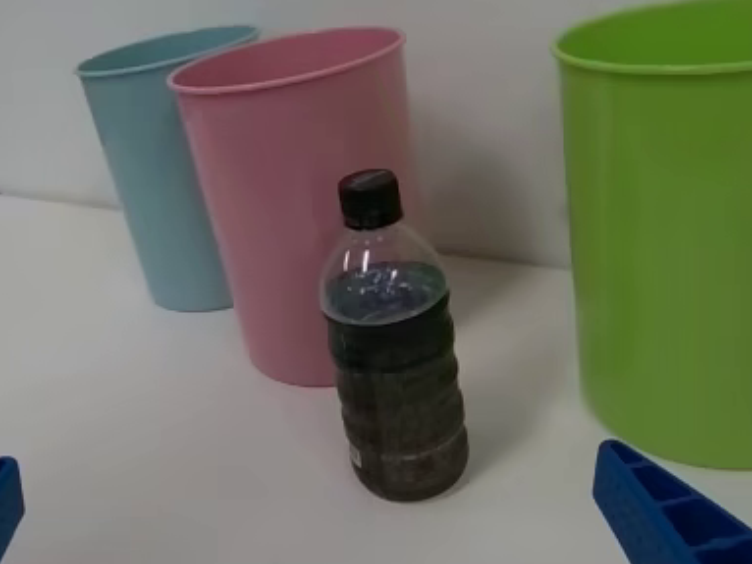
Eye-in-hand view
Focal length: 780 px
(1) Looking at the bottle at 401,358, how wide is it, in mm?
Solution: 66 millimeters
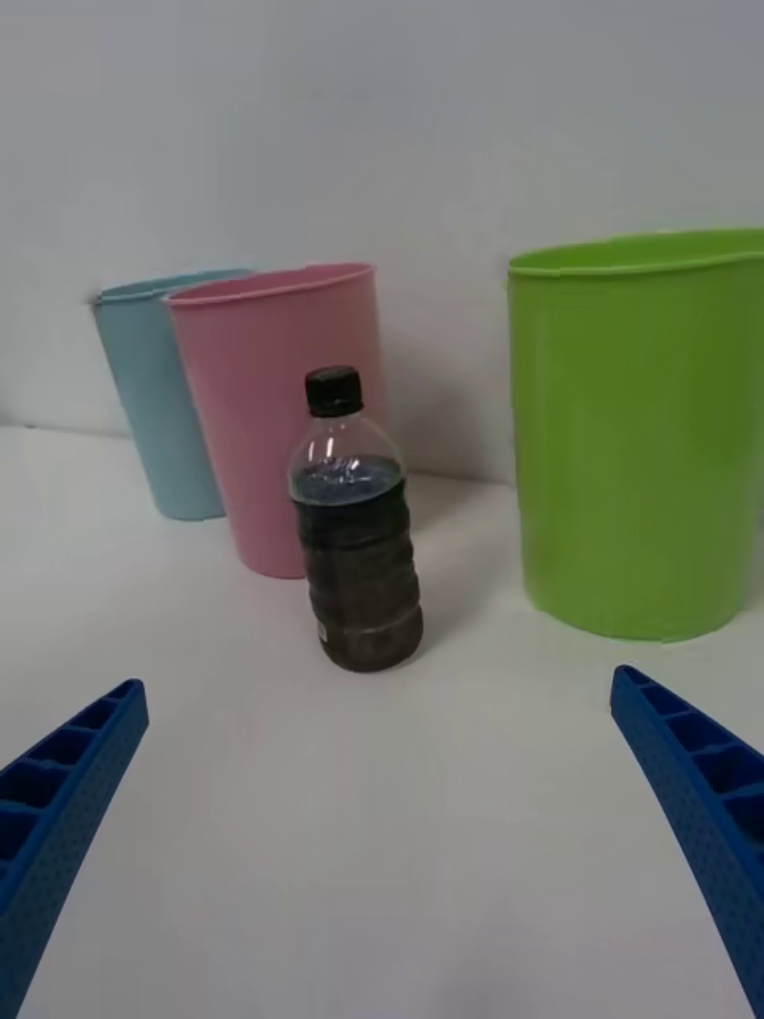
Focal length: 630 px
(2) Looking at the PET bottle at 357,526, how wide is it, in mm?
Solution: 65 millimeters
